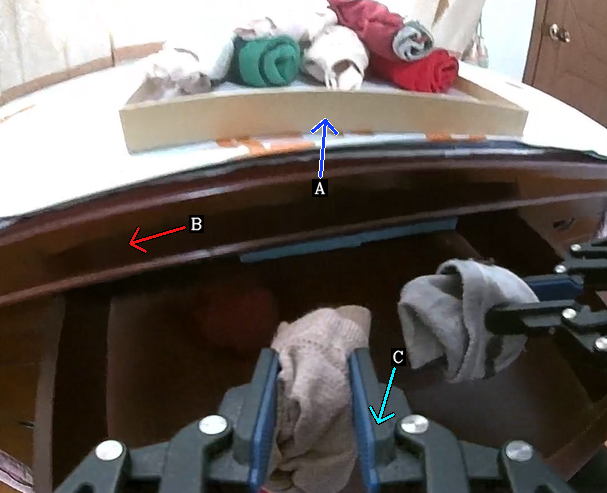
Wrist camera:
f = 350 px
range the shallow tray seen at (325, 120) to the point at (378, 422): 0.177 m
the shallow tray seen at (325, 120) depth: 0.205 m
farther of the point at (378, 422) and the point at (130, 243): The point at (130, 243)
